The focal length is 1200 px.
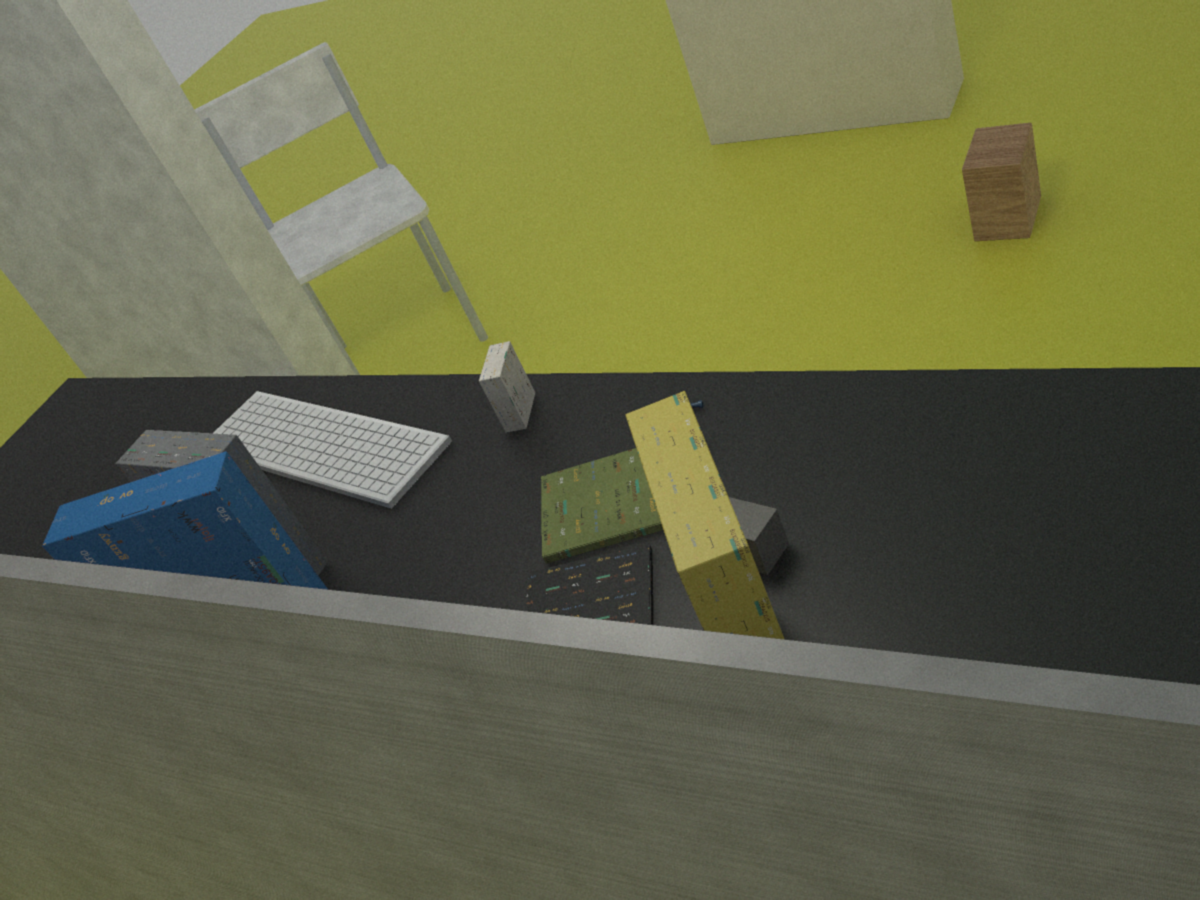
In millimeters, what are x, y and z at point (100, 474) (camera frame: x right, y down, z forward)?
(-784, 38, 1880)

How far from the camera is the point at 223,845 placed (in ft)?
3.869

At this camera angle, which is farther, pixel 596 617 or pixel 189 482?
pixel 596 617

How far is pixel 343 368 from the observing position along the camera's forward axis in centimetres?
298.0

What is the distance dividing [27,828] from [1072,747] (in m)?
1.341

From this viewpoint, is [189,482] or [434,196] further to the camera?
[434,196]

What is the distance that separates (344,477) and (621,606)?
0.517 meters

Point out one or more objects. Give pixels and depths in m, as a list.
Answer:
- keyboard [334, 447]: 1.676 m

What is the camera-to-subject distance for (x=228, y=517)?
3.918 ft

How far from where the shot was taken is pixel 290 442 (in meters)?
1.725

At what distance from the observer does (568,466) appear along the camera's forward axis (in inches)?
58.82

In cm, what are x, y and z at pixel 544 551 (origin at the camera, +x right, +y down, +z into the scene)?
(-6.4, 11.7, 137.6)

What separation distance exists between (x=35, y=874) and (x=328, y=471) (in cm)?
68.8

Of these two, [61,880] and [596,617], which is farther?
[61,880]

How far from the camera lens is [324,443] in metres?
1.692

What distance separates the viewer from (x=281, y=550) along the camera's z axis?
127.0cm

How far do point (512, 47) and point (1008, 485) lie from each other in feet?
14.738

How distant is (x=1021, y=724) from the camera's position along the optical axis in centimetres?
53.5
